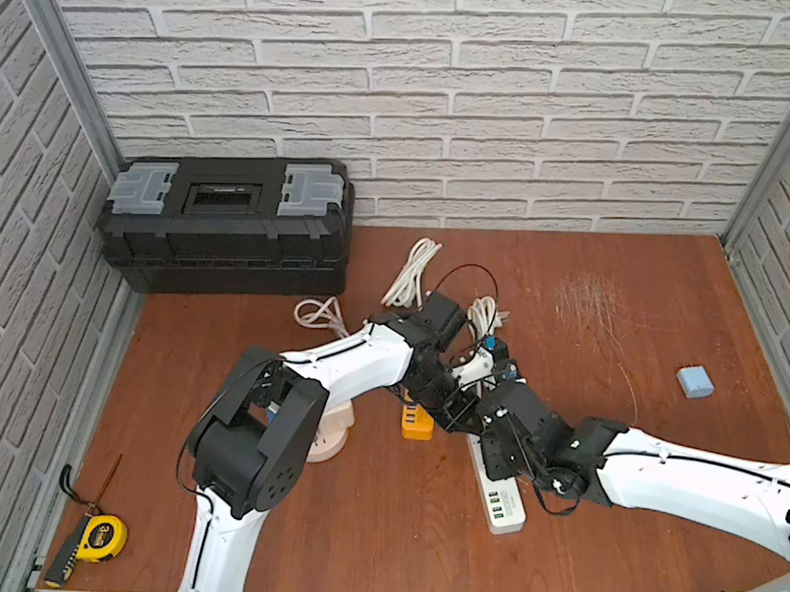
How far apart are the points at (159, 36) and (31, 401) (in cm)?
58.4
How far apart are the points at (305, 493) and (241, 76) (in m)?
0.67
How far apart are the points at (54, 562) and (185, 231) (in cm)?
50.9
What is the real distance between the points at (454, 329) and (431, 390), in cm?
8.8
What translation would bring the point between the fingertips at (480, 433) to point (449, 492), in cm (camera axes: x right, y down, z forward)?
-4.8, 8.1, -2.2
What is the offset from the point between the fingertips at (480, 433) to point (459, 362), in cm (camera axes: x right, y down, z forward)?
-3.8, -11.5, -6.8
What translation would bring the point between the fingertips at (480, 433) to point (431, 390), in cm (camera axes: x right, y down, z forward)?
-7.8, -8.1, -10.0
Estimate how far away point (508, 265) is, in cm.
119.3
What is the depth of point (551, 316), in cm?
111.5
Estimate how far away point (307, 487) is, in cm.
90.8
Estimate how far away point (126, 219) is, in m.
1.00
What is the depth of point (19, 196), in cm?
86.9
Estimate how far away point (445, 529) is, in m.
0.87
